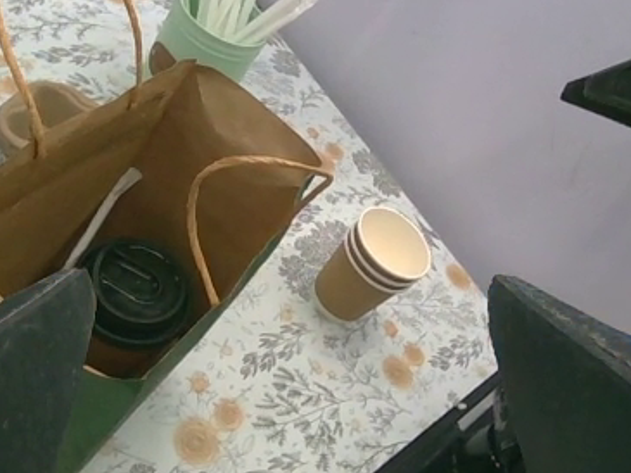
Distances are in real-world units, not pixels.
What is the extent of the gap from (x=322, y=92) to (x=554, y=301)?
0.92 metres

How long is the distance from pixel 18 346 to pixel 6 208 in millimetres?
259

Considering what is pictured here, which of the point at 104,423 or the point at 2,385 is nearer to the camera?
the point at 2,385

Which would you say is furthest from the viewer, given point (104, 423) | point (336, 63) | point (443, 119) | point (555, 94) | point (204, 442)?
point (336, 63)

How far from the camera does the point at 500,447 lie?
0.64 m

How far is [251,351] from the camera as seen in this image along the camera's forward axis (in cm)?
66.1

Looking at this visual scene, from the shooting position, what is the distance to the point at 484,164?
0.93 meters

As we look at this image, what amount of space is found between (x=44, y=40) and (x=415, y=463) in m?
0.61

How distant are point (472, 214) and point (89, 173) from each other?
2.138ft

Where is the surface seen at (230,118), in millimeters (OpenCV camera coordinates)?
(-56, -79, 447)

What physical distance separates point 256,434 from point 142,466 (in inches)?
4.38

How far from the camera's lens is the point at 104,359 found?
0.47 metres

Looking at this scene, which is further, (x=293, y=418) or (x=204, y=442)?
(x=293, y=418)

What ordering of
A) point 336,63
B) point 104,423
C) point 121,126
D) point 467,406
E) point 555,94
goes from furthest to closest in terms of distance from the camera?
1. point 336,63
2. point 555,94
3. point 467,406
4. point 121,126
5. point 104,423

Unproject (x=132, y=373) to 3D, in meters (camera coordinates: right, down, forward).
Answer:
(-0.135, 0.101, 0.499)

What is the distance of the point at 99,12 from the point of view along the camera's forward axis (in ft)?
2.76

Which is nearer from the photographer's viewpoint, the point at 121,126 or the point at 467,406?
the point at 121,126

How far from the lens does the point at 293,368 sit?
2.214 feet

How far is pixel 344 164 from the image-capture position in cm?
93.0

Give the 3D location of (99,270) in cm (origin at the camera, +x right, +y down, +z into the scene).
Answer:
(-14.9, 2.3, 46.3)

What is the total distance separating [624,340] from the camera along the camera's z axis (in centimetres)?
10.3

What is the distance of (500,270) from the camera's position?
95.2 centimetres

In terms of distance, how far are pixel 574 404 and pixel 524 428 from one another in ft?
0.08
